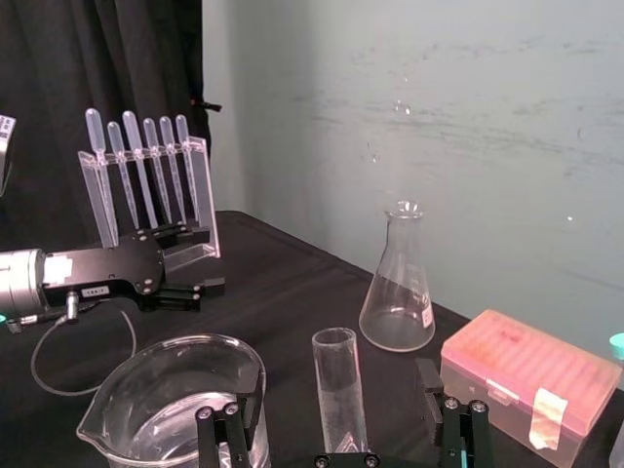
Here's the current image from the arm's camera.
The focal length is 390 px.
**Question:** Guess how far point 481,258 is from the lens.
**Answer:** Approx. 751 millimeters.

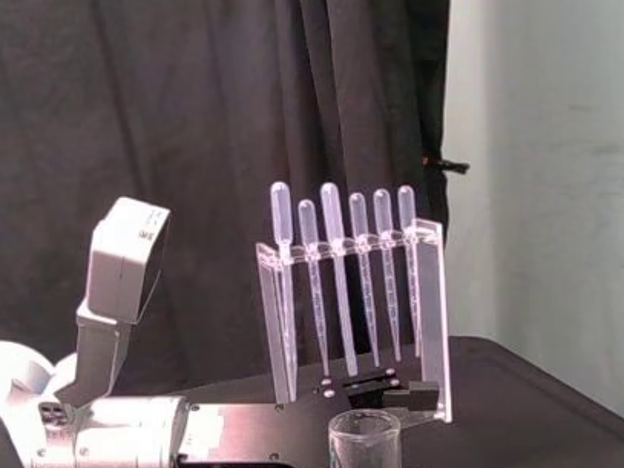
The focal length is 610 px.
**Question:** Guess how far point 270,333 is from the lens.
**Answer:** Approx. 527 millimeters.

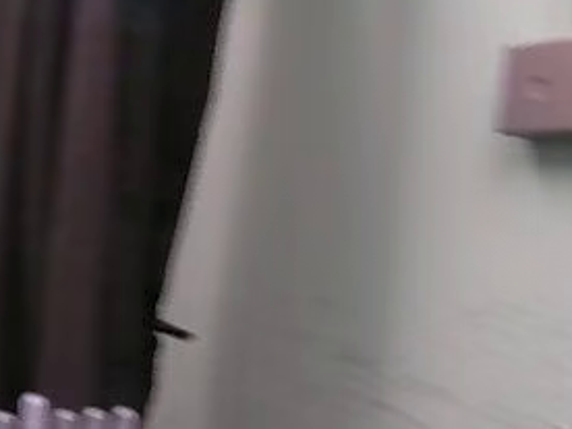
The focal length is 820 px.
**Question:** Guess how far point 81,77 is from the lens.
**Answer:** Approx. 1058 millimeters.

